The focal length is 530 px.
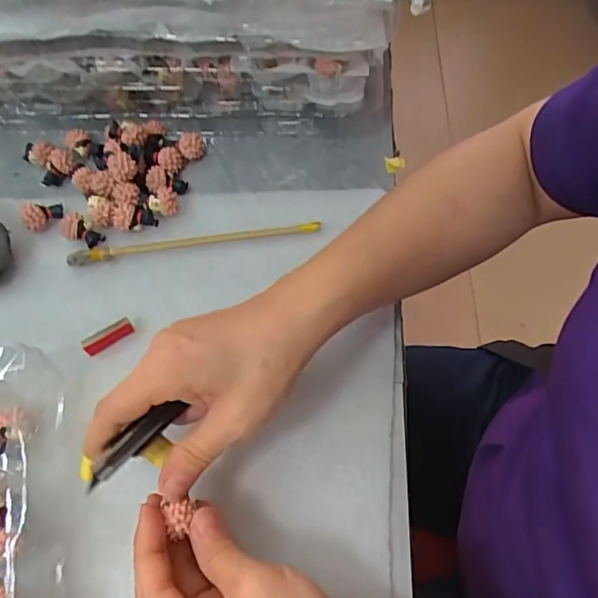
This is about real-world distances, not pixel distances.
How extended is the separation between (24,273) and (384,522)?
0.997 ft

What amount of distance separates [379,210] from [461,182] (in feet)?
0.165

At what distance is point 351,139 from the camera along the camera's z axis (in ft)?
1.491

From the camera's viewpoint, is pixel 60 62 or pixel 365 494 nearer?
pixel 365 494

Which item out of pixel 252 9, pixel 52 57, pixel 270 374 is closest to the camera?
pixel 270 374

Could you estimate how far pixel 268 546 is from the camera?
300mm

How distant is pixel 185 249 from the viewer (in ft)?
1.299

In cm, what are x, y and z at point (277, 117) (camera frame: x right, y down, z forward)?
(-1.8, -15.4, 45.5)

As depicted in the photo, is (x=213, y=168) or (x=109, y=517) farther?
(x=213, y=168)

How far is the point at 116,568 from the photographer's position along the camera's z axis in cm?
29.7

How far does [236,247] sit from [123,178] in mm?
102

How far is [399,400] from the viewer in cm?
34.2

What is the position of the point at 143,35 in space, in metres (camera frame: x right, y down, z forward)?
(-0.115, -0.195, 0.395)

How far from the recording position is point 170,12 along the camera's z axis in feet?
1.228

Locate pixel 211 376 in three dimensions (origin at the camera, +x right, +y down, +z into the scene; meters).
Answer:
(-0.042, 0.037, 0.259)

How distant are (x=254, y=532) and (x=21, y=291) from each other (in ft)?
0.776

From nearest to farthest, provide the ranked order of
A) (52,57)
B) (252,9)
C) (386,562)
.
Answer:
(386,562), (252,9), (52,57)

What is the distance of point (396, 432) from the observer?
330mm

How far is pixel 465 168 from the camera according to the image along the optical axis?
31.6 centimetres

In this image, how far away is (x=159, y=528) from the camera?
25.8 centimetres

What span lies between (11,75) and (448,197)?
36.4 centimetres

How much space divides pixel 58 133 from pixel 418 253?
0.346 metres
